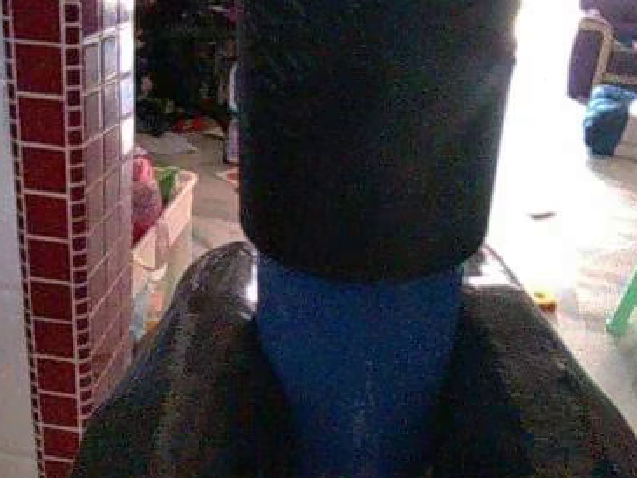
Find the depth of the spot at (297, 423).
7.2 cm

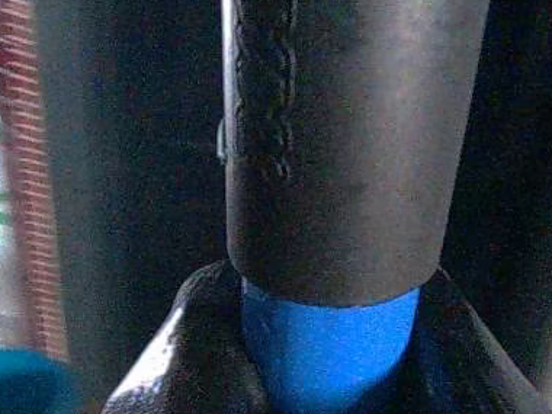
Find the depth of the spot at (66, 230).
107.5 cm

